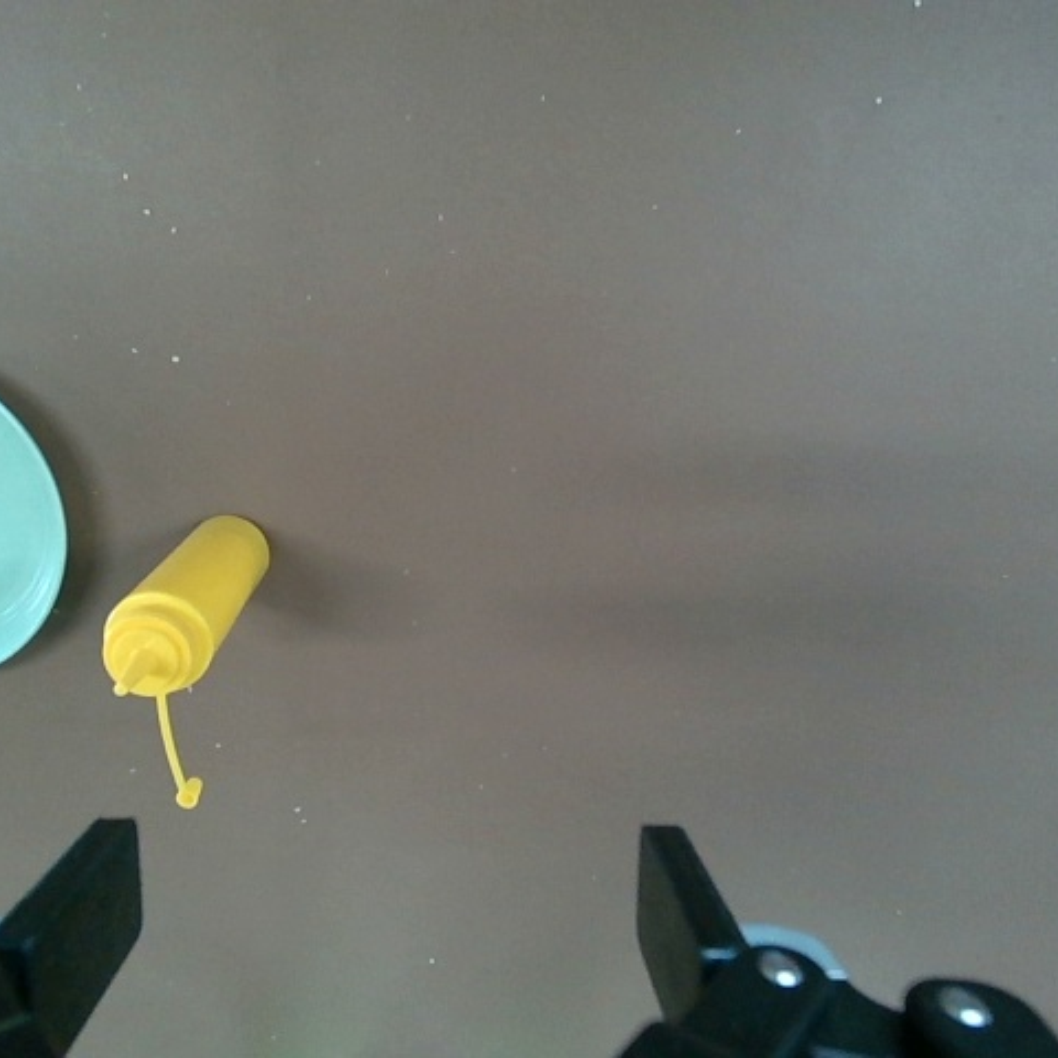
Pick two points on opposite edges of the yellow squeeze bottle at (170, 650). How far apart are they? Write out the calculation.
Actual span ≈ 4.8 cm
Edge pixels: (103, 630), (211, 662)
Apparent span = √((211 − 103)² + (662 − 630)²) = 113 px
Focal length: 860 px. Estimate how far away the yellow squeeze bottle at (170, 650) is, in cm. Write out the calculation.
Depth = focal length × actual span / apparent span = 860 × 4.8 / 113 = 36.5 cm
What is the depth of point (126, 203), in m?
0.446
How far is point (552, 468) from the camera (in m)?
0.488
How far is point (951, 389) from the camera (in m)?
0.478
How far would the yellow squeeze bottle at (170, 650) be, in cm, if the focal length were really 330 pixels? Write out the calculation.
Depth = focal length × actual span / apparent span = 330 × 4.8 / 113 = 14.0 cm
